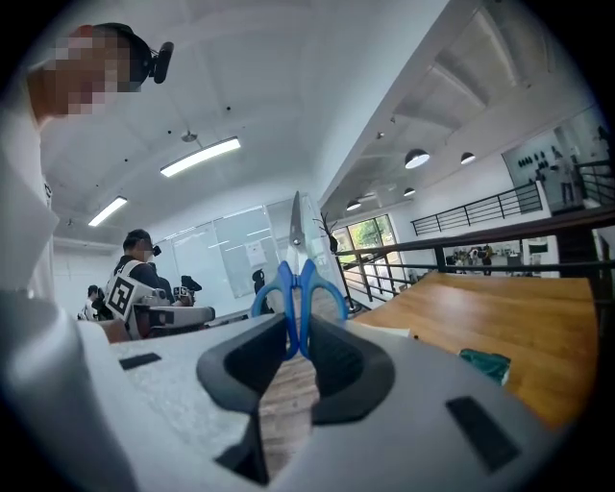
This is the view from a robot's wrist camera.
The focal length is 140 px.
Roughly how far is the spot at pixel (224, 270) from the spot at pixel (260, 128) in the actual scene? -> about 9.2 ft
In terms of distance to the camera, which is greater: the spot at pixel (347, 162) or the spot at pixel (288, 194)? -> the spot at pixel (288, 194)
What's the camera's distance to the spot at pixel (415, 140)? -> about 11.5 ft
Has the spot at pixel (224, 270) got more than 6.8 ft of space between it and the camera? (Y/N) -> Y
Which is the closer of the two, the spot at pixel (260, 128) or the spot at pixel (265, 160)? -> the spot at pixel (260, 128)
